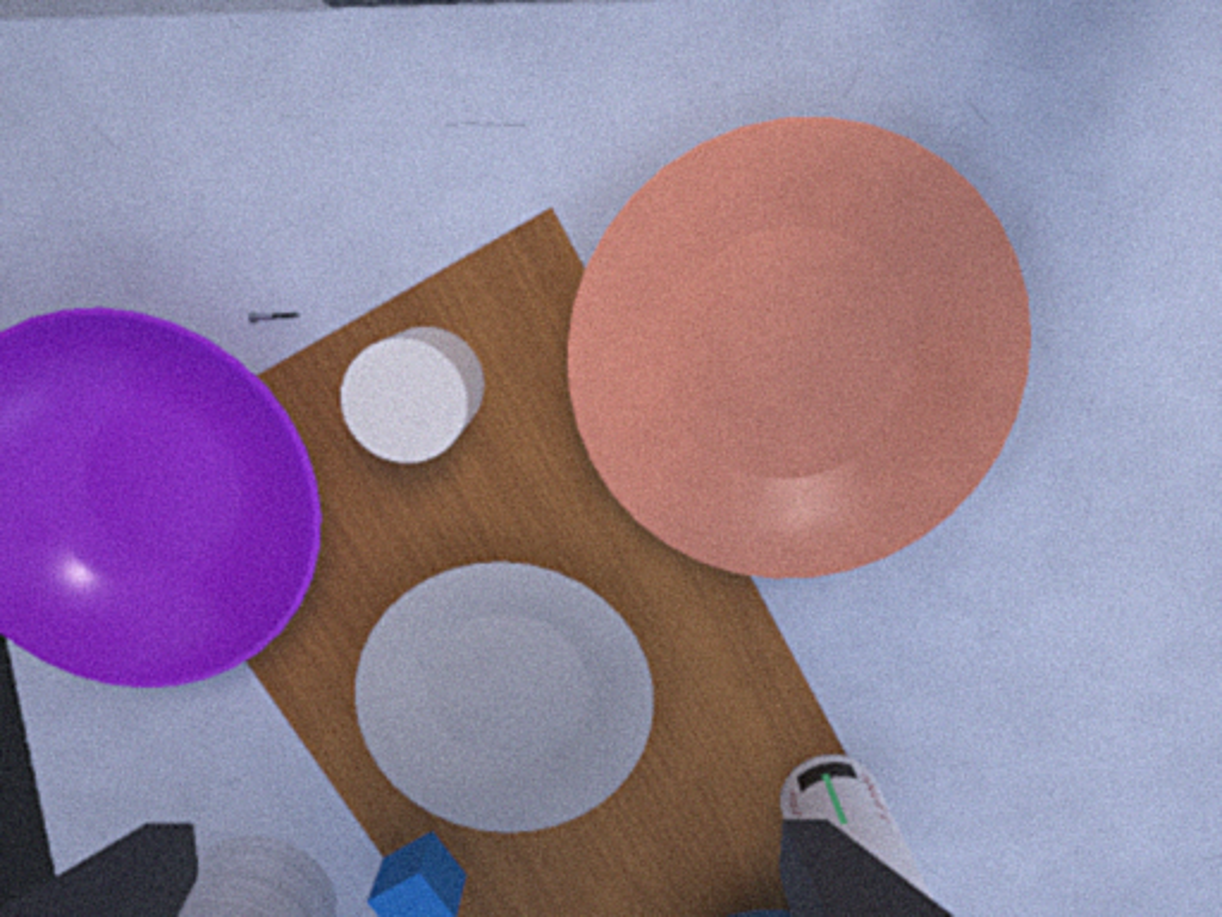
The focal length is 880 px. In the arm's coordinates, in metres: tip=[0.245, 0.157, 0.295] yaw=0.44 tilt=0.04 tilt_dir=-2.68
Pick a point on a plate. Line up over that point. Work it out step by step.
Plate: at (798, 347)
Going straight down, the gripper lands at: (581, 406)
Gap right in the picture ~ 0.102 m
Gap up in the picture ~ 0.027 m
Picture right, in the arm's axes = (cos(yaw), sin(yaw)) = (cos(0.44), sin(0.44)) = (0.905, 0.426)
Picture up, in the arm's axes = (-sin(yaw), cos(yaw)) = (-0.426, 0.905)
Move = gap right * picture right + gap up * picture up = 0.102 * (0.905, 0.426) + 0.027 * (-0.426, 0.905) = (0.081, 0.068) m
New position = tip + move = (0.245, 0.157) + (0.081, 0.068) = (0.326, 0.225) m
Length of the move = sqrt(0.081**2 + 0.068**2) = 0.106 m
Already lined up (within 0.02 m)? 0.106 >= 0.02, so no
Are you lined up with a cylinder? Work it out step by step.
Cylinder: at (411, 395)
Going straight down, the gripper lands at: (581, 406)
Gap right in the picture ~ -0.072 m
Gap up in the picture ~ 0.009 m
Picture right, in the arm's axes = (cos(yaw), sin(yaw)) = (cos(0.44), sin(0.44)) = (0.905, 0.426)
Picture up, in the arm's axes = (-sin(yaw), cos(yaw)) = (-0.426, 0.905)
Move = gap right * picture right + gap up * picture up = -0.072 * (0.905, 0.426) + 0.009 * (-0.426, 0.905) = (-0.069, -0.023) m
New position = tip + move = (0.245, 0.157) + (-0.069, -0.023) = (0.176, 0.134) m
Length of the move = sqrt((-0.069)**2 + (-0.023)**2) = 0.073 m
Lined up (within 0.02 m)? 0.073 >= 0.02, so no
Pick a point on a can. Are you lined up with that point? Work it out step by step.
Can: at (850, 808)
Going straight down, the gripper lands at: (581, 406)
Gap right in the picture ~ 0.134 m
Gap up in the picture ~ -0.190 m
Picture right, in the arm's axes = (cos(yaw), sin(yaw)) = (cos(0.44), sin(0.44)) = (0.905, 0.426)
Picture up, in the arm's axes = (-sin(yaw), cos(yaw)) = (-0.426, 0.905)
Move = gap right * picture right + gap up * picture up = 0.134 * (0.905, 0.426) + (-0.190) * (-0.426, 0.905) = (0.202, -0.115) m
New position = tip + move = (0.245, 0.157) + (0.202, -0.115) = (0.447, 0.042) m
Length of the move = sqrt(0.202**2 + (-0.115)**2) = 0.232 m
Lined up (within 0.02 m)? 0.232 >= 0.02, so no
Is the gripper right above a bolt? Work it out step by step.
Bolt: at (270, 316)
Going straight down, the gripper lands at: (581, 406)
Gap right in the picture ~ -0.148 m
Gap up in the picture ~ 0.037 m
Picture right, in the arm's axes = (cos(yaw), sin(yaw)) = (cos(0.44), sin(0.44)) = (0.905, 0.426)
Picture up, in the arm's axes = (-sin(yaw), cos(yaw)) = (-0.426, 0.905)
Move = gap right * picture right + gap up * picture up = -0.148 * (0.905, 0.426) + 0.037 * (-0.426, 0.905) = (-0.150, -0.030) m
New position = tip + move = (0.245, 0.157) + (-0.150, -0.030) = (0.095, 0.127) m
Length of the move = sqrt((-0.150)**2 + (-0.030)**2) = 0.153 m
Lined up (within 0.02 m)? 0.153 >= 0.02, so no
